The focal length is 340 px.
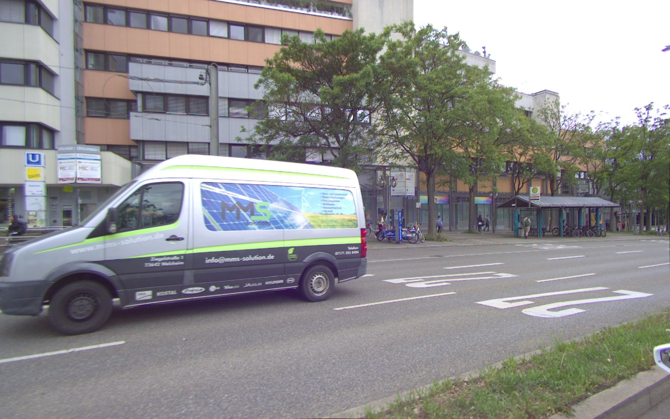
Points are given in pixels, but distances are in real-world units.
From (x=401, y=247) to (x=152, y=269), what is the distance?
13808mm

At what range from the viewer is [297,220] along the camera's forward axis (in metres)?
6.34

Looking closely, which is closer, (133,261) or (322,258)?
(133,261)

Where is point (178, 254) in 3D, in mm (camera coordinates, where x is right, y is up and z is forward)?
(-2439, -626, 5259)

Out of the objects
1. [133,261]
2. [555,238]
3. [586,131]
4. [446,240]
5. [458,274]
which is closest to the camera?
[133,261]

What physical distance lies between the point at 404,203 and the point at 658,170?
28039 millimetres

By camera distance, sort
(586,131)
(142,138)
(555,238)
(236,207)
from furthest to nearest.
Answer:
(586,131)
(142,138)
(555,238)
(236,207)

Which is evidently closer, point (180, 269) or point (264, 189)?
point (180, 269)

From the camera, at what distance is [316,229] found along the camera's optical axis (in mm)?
6572

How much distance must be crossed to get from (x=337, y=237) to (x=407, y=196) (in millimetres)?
28333

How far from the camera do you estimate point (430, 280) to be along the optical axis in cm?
848

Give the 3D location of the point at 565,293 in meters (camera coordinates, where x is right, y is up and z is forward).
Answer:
(4.55, -1.56, 6.86)

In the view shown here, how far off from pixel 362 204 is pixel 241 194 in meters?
2.53

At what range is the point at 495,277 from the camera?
9.00m

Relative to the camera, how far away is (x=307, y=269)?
20.9 feet

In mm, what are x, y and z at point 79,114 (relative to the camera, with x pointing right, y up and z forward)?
(-21163, 7712, 28193)

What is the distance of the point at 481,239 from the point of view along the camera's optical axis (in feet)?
72.8

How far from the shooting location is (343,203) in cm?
695

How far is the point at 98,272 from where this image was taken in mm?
4753

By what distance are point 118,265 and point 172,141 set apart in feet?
87.8

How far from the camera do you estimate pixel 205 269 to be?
17.8 ft

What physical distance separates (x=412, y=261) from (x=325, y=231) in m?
6.82

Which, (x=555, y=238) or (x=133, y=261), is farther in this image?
(x=555, y=238)
